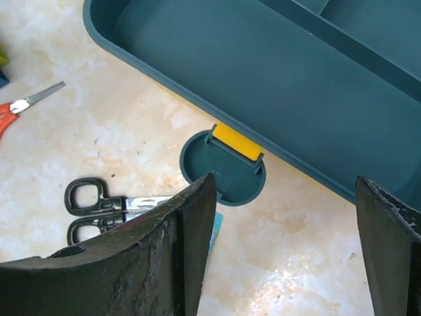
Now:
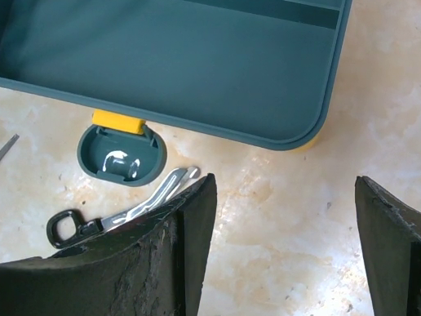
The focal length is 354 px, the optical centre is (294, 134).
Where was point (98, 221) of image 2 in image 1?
[123, 199]
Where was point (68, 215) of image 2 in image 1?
[93, 183]
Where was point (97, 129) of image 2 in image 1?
[206, 137]
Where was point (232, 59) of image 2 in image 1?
[351, 114]
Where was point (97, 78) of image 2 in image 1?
[215, 84]
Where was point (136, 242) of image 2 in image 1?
on the gripper
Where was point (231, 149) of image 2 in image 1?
[279, 172]
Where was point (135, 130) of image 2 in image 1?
[253, 156]
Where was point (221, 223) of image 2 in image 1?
[247, 242]
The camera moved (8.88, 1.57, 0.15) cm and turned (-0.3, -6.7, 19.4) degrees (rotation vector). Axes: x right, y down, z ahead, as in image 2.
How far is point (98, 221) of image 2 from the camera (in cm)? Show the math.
Same point in image 1: (123, 199)
Lens distortion: small
With the camera's turn undone = (123, 199) rotated by (0.3, 6.7, -19.4) degrees = (200, 238)
Disparity in x = 200 - 98 = 102 px
Pixels from centre = 200 - 294 = -94 px
Depth = (focal length * move right - pixels from centre * move ahead) / disparity = (354 * 8.88 - (-94) * 0.15) / 102 = (3143.52 - (-14.1)) / 102 = 3157.62 / 102 = 31.0 cm
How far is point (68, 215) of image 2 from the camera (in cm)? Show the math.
Same point in image 1: (93, 183)
Lens distortion: small
With the camera's turn undone = (93, 183) rotated by (0.3, 6.7, -19.4) degrees = (169, 232)
Disparity in x = 169 - 68 = 101 px
Pixels from centre = 169 - 294 = -125 px
Depth = (focal length * move right - pixels from centre * move ahead) / disparity = (354 * 8.88 - (-125) * 0.15) / 101 = (3143.52 - (-18.75)) / 101 = 3162.27 / 101 = 31.3 cm
